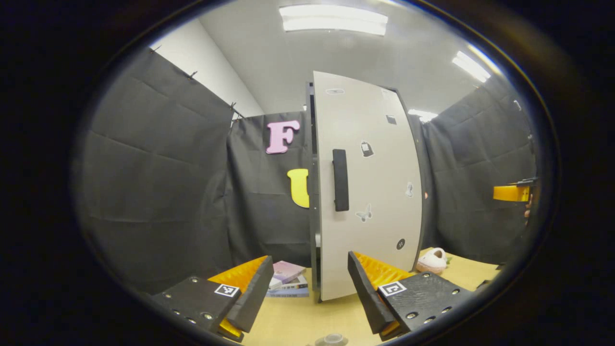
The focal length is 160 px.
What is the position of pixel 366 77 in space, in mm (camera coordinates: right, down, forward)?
(988, -1822, 1944)

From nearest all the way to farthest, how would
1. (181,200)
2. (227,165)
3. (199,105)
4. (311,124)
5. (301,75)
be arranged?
1. (311,124)
2. (181,200)
3. (199,105)
4. (227,165)
5. (301,75)

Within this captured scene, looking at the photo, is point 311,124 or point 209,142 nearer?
point 311,124

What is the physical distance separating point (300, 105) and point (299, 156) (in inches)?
94.53

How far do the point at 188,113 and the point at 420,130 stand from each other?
1.954 meters

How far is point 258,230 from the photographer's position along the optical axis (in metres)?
1.018

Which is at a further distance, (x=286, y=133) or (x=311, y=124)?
(x=286, y=133)

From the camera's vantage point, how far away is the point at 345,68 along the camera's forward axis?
1846 mm

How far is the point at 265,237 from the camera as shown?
3.280ft

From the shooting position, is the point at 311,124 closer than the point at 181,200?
Yes

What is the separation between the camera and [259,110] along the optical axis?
2.895 m

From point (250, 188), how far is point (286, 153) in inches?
17.00

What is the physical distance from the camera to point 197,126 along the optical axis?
0.847 meters

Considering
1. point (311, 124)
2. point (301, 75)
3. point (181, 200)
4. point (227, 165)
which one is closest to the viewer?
point (311, 124)

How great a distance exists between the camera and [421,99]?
6.244ft

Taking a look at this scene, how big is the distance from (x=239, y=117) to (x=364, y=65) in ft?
6.687

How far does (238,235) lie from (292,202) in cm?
53.0

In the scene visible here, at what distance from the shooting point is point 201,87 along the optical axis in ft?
2.733

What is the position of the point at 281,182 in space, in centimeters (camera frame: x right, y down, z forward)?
(-18.9, 7.3, 113.2)

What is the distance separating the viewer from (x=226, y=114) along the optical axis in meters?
1.226

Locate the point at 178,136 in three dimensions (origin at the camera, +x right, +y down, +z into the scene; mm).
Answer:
(-799, -260, 671)

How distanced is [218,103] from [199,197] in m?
0.960

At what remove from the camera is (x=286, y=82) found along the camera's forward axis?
7.531 ft
